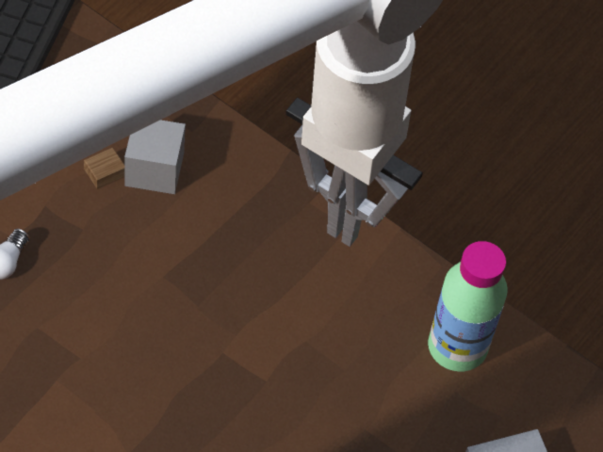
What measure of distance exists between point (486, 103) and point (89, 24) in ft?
3.514

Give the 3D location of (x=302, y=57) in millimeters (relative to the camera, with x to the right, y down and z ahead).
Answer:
(2, -227, 2519)

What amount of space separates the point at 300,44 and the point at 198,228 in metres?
0.506

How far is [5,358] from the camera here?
1.347m

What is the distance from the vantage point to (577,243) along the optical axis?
2.391 metres

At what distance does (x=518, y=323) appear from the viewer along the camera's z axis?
4.579 ft

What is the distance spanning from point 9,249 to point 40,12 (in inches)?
8.90

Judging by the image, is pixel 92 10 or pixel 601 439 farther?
pixel 92 10

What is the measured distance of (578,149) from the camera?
8.110 feet

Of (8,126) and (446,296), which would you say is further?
(446,296)

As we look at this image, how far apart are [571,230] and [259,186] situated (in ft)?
3.381

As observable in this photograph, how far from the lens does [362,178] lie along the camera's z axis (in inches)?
43.99

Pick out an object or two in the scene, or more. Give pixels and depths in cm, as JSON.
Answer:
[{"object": "cube", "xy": [154, 157], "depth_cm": 140.4}, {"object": "bottle", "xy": [469, 308], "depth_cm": 129.7}]

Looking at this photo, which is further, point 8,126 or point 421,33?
point 421,33

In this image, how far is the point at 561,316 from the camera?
7.644ft

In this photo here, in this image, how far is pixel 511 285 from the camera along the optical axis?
2349 millimetres

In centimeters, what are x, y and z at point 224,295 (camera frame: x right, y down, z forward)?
(-5.7, 5.2, 138.9)

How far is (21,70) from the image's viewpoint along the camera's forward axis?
1467 millimetres
